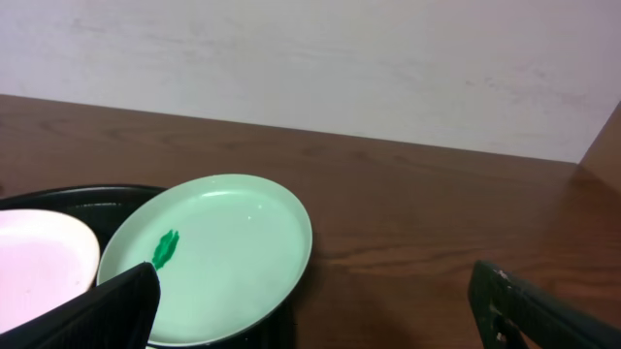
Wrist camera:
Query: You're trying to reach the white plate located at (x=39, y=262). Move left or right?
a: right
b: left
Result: b
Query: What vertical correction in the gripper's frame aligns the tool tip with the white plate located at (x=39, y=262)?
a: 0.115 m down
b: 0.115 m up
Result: a
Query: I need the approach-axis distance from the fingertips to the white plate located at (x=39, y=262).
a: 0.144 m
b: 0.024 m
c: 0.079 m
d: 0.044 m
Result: a
